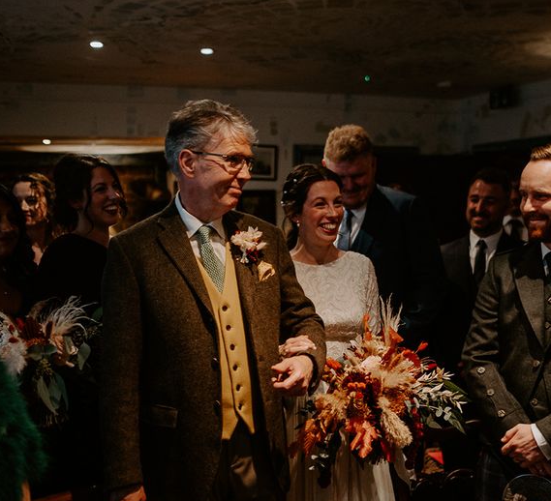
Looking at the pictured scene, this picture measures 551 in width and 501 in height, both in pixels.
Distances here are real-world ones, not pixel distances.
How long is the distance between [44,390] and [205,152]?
0.85 m

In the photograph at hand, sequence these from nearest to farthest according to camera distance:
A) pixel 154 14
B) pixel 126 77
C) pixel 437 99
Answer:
pixel 154 14
pixel 126 77
pixel 437 99

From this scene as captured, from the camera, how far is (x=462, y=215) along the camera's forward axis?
862 centimetres

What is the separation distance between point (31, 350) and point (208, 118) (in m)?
0.87

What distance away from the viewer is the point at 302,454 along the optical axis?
2.49 m

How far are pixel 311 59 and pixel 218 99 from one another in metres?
1.98

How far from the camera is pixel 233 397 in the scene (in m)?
2.09

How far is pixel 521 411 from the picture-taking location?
234cm

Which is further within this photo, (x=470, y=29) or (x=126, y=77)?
(x=126, y=77)

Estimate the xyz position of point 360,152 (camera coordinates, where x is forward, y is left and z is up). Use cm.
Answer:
(355, -43, 49)

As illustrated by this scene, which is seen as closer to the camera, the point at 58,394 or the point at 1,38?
the point at 58,394

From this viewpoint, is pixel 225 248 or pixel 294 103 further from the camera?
pixel 294 103

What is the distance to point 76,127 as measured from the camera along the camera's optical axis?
8371 millimetres

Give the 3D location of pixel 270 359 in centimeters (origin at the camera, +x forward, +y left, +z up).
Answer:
(213, 1, -32)

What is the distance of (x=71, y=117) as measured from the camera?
836cm

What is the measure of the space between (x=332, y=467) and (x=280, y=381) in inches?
24.5

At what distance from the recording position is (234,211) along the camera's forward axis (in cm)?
233

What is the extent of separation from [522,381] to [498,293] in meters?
0.32

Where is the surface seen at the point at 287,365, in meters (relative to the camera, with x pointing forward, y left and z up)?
(2.06, -0.03, -0.33)

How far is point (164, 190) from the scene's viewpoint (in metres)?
8.10

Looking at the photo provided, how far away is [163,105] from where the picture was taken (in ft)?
28.2

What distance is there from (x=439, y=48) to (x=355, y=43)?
2.74 feet

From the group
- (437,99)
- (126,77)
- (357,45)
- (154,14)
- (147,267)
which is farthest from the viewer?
(437,99)
